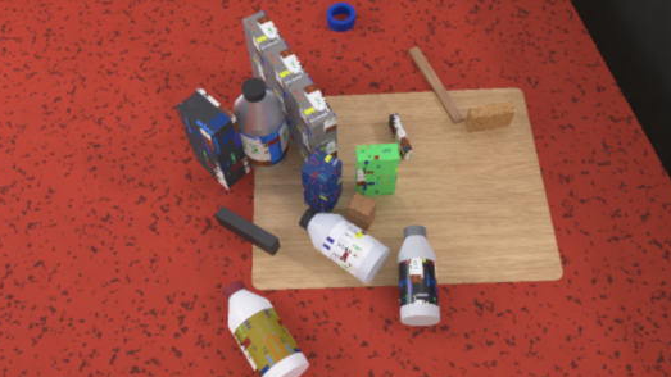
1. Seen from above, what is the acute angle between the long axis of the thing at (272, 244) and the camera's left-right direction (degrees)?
31°.
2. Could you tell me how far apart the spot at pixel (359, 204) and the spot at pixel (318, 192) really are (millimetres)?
56 millimetres.
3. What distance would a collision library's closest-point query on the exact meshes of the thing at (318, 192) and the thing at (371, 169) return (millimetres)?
20 millimetres.
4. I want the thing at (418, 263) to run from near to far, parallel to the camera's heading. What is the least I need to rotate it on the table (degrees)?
2°.
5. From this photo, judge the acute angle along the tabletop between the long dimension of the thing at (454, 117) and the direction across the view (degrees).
66°.
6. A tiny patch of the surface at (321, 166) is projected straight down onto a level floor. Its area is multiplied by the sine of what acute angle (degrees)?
90°.
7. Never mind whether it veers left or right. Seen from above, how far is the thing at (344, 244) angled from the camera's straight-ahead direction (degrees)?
51°.
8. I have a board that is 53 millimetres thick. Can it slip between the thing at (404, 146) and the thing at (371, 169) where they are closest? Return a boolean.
False
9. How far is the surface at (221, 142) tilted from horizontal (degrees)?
90°.
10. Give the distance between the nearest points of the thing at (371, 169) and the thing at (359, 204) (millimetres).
17 millimetres.
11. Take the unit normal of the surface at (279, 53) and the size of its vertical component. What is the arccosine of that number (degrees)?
0°.
